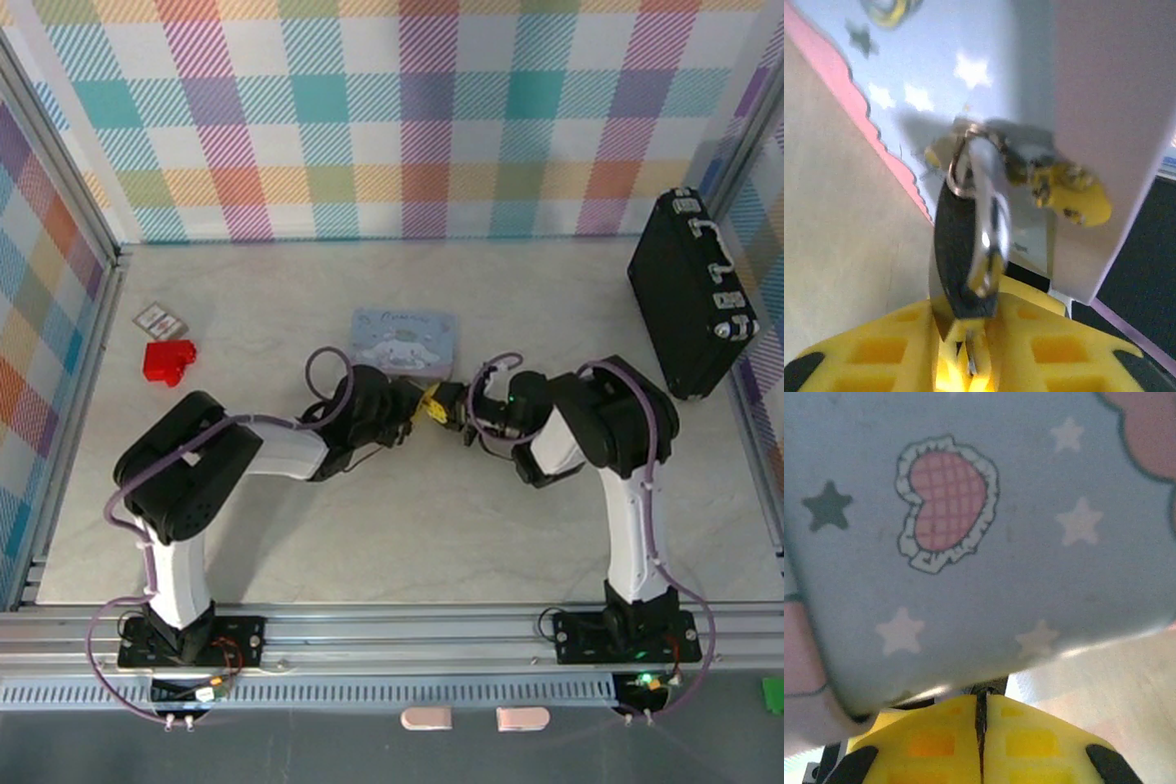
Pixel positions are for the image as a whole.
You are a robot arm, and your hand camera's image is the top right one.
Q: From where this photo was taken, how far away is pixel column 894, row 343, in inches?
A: 2.3 in
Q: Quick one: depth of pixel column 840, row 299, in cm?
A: 10.8 cm
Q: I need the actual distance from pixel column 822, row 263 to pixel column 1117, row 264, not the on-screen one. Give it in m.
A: 0.472 m
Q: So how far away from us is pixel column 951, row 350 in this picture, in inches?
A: 4.0 in
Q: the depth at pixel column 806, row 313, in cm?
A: 9.6 cm
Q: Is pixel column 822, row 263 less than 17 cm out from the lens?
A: yes
